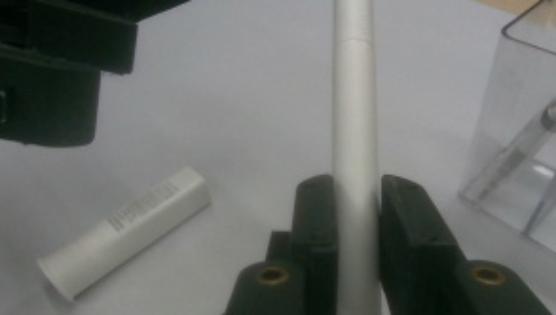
How much is the distance from the point at [211, 23] to the point at [408, 296]? Use millimetres. Digits only.
Answer: 381
How far back from the lens is the point at [408, 296]? Use millimetres. Digits only.
Answer: 70
Please report the distance between the lens and the point at [298, 145]. Use millimetres. Digits only.
Answer: 276
In this image, is the point at [211, 23] over 1000 millimetres away from the camera? Reply YES or NO.
Answer: NO
How far is the point at [344, 54] from the point at [112, 133]? Use millimetres. Digits only.
Answer: 242
